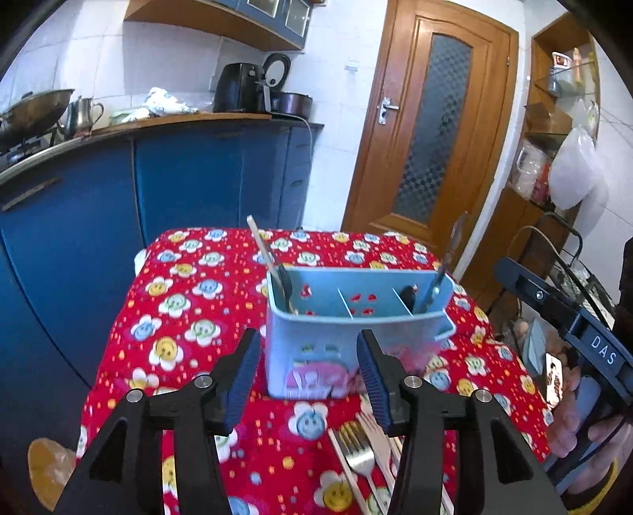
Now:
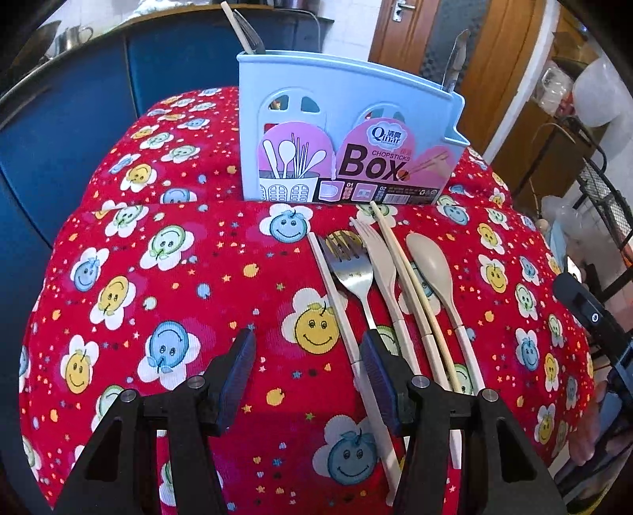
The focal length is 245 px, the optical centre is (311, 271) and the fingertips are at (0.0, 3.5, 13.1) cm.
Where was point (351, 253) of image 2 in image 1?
[358, 443]
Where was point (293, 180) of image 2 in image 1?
[312, 389]
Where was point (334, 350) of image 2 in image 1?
[349, 508]
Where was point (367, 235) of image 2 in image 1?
[369, 427]
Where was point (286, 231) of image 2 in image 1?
[309, 430]
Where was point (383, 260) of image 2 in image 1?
[381, 443]
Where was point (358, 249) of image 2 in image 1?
[362, 439]
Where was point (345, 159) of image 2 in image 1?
[354, 375]
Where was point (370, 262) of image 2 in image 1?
[372, 448]
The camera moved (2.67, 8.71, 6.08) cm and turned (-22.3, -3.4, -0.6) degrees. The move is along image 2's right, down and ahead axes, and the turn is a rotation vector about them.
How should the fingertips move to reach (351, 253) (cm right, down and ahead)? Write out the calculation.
Same point in image 1: (358, 443)
Lens distortion: too large to triangulate
Estimated depth: about 15.0 cm
Right of the camera = (x - centre x) * depth / focal length = (351 - 311) * 15.0 / 245 = 2.4 cm
Down from the camera = (y - centre y) * depth / focal length = (253 - 271) * 15.0 / 245 = -1.1 cm
From the fingertips = (right, down, depth) - fingertips = (2.4, -1.1, 15.0) - (0.0, 3.5, 13.1) = (2.4, -4.6, 1.9) cm
Would the fingertips close on that exact spot? no
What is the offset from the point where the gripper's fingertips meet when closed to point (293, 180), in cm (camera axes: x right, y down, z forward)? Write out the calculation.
Same point in image 1: (312, 389)
Lens distortion: too large to triangulate
Estimated depth: about 16.8 cm
Right of the camera: about -1.3 cm
Down from the camera: about -6.6 cm
From the fingertips = (right, down, depth) - fingertips = (-1.3, -6.6, 16.8) - (0.0, 3.5, 13.1) = (-1.3, -10.1, 3.7) cm
Would the fingertips close on that exact spot? no
